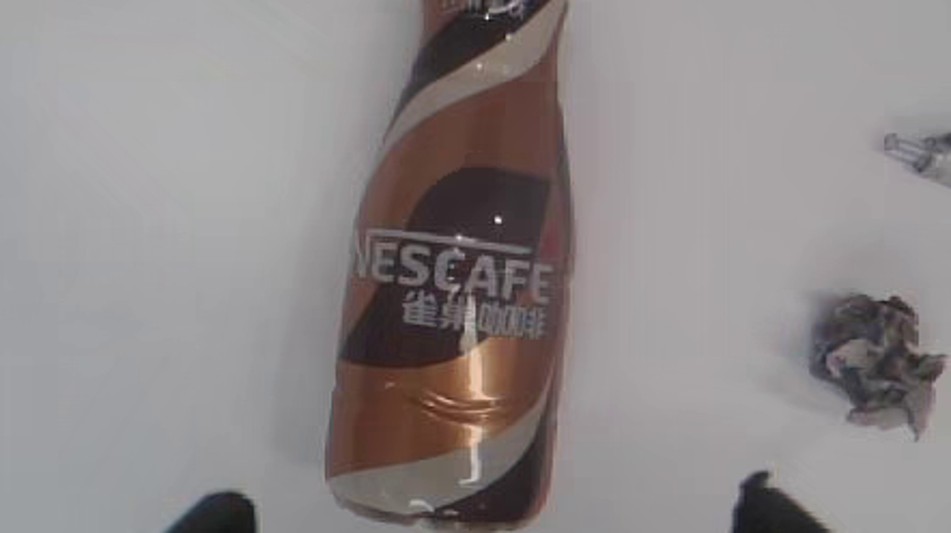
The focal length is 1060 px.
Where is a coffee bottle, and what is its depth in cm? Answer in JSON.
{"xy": [455, 317], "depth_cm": 24.5}
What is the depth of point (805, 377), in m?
0.315
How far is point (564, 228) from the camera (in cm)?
26.1
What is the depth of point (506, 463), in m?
0.249
